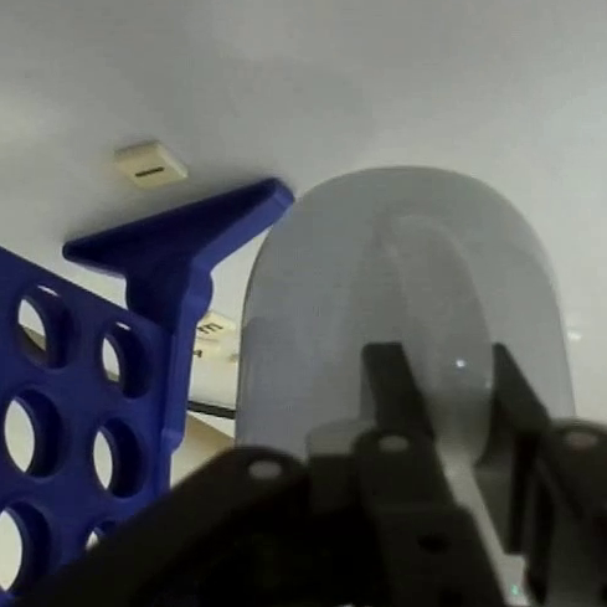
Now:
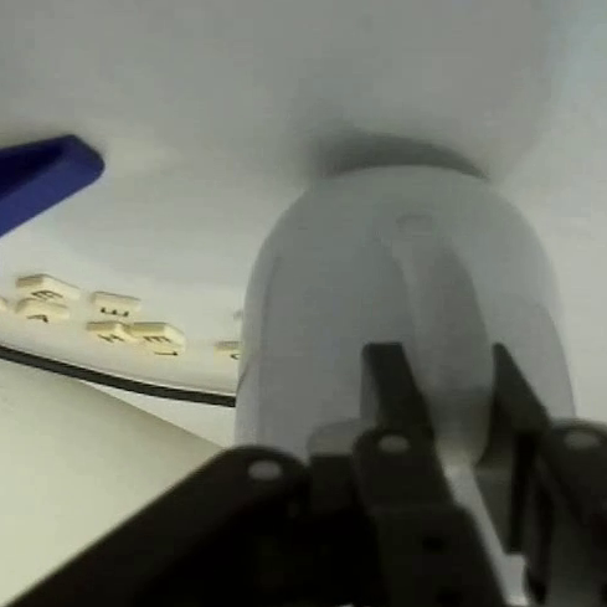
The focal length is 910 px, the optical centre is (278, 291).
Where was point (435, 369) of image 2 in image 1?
moved
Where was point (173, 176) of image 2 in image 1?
hidden
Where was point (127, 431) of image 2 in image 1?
hidden
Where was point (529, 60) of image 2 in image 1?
out of view
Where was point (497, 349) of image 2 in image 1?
on the gripper
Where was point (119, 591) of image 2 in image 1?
on the gripper
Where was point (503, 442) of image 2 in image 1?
on the gripper
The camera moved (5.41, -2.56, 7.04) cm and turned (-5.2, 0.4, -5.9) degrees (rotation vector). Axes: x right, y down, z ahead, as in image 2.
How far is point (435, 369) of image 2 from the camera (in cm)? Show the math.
Same point in image 1: it moved, so can't triangulate
Estimated depth: about 16.1 cm
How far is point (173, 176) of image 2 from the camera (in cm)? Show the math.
Same point in image 1: hidden, so can't triangulate
Estimated depth: about 24.4 cm
